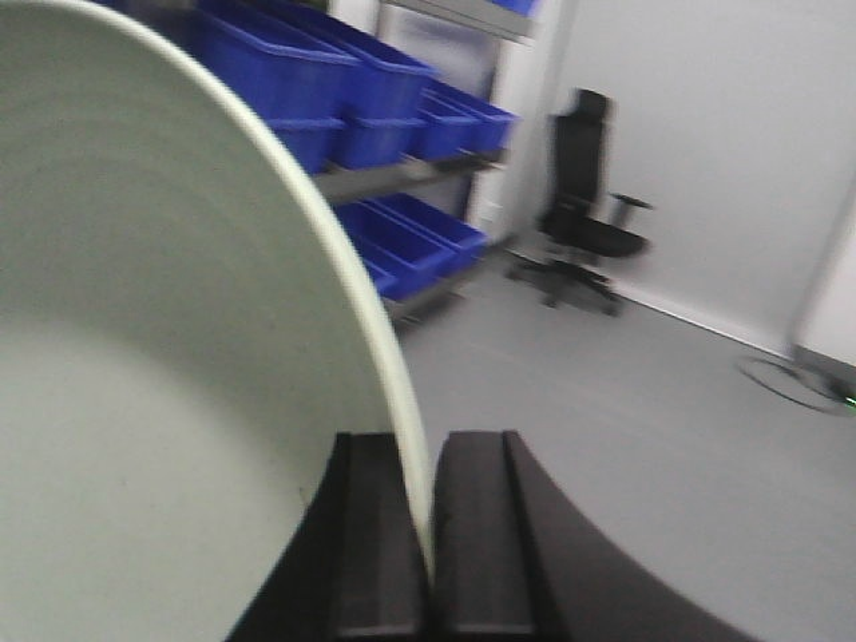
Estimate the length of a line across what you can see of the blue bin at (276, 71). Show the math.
Actual size ≈ 33.3 cm
Opposite edges: (197, 34), (339, 101)
Size in the image = √((339 - 197)² + (101 - 34)²) = 157 px
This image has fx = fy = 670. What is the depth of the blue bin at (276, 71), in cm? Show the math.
Depth = focal length × actual size / size in the image = 670 × 33.3 / 157 = 142.1 cm
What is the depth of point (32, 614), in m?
0.165
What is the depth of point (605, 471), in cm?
199.7
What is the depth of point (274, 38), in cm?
157.7
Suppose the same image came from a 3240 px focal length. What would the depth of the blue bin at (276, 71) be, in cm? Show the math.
Depth = focal length × actual size / size in the image = 3240 × 33.3 / 157 = 687.2 cm
